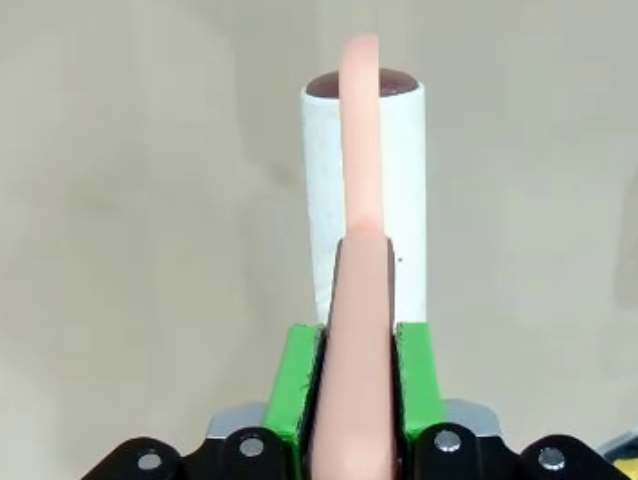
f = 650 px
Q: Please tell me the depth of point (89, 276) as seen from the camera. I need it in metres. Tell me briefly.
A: The camera is separated from point (89, 276) by 0.331 metres.
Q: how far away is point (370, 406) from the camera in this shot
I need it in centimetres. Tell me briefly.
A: From the lens, point (370, 406) is about 12.5 centimetres away.
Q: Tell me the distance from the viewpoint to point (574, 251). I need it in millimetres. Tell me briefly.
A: In camera coordinates, point (574, 251) has a depth of 447 millimetres.
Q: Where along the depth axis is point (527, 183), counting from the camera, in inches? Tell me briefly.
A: The distance between the lens and point (527, 183) is 16.1 inches.
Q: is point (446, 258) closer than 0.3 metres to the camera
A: no
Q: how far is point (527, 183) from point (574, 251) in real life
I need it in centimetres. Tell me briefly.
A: Between point (574, 251) and point (527, 183), the distance is 7.6 centimetres.
